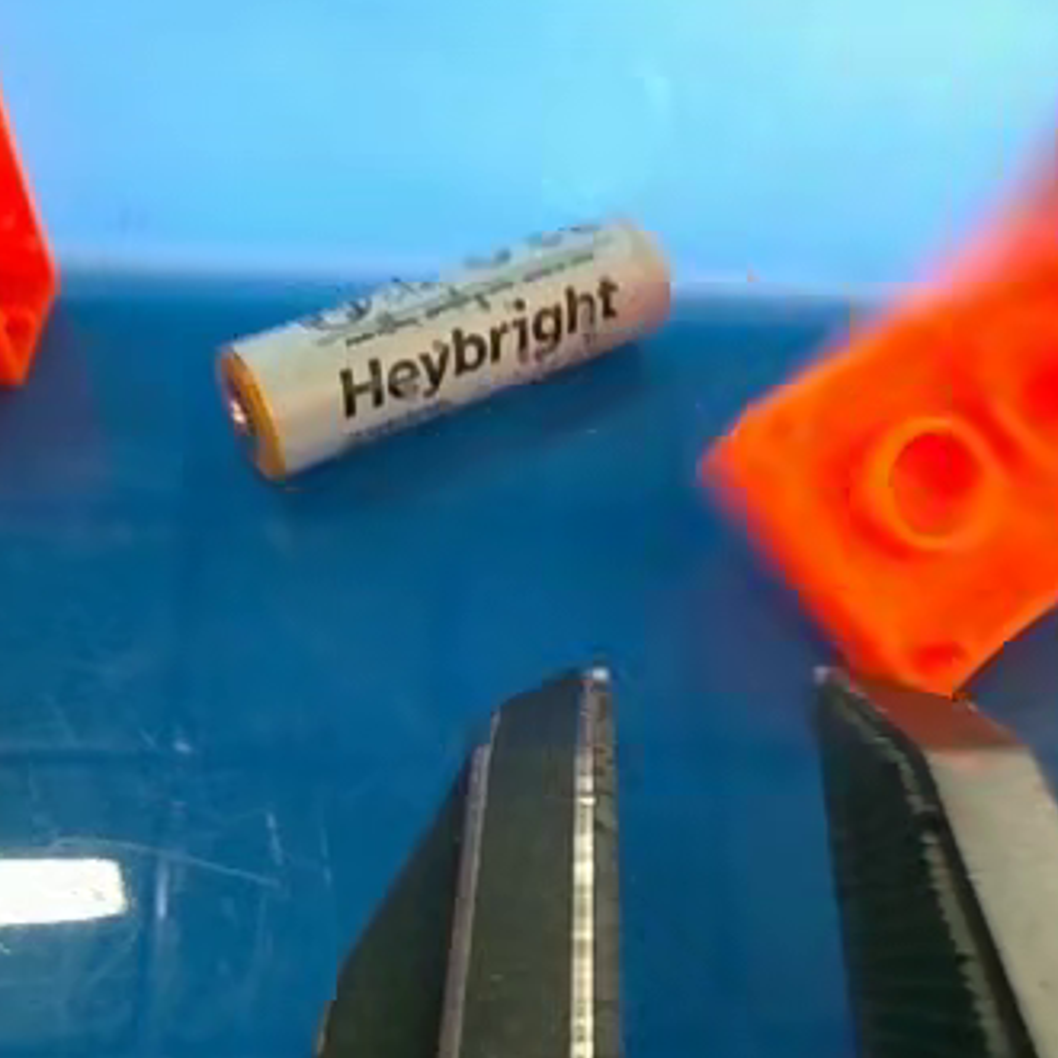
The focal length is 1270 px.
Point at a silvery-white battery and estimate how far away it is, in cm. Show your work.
Pixel: (402, 354)
Endpoints: (232, 419), (662, 260)
Size in the image = √((662 - 232)² + (419 - 260)²) = 458 px
Physical size ≈ 5.5 cm
Depth = focal length × physical size / size in the image = 1270 × 5.5 / 458 = 15.3 cm
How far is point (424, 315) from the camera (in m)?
0.145
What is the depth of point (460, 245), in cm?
16.2
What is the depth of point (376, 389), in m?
0.144
